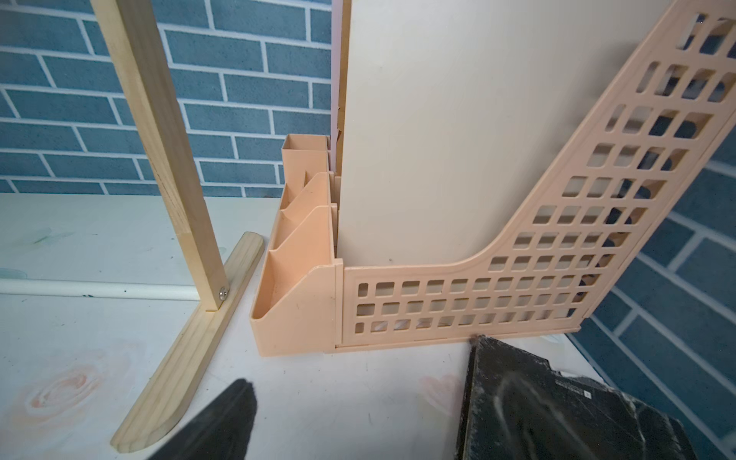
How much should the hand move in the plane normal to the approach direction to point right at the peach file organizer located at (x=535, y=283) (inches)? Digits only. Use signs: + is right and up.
(5.5, -1.8)
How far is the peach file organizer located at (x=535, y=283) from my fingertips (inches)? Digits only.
7.6
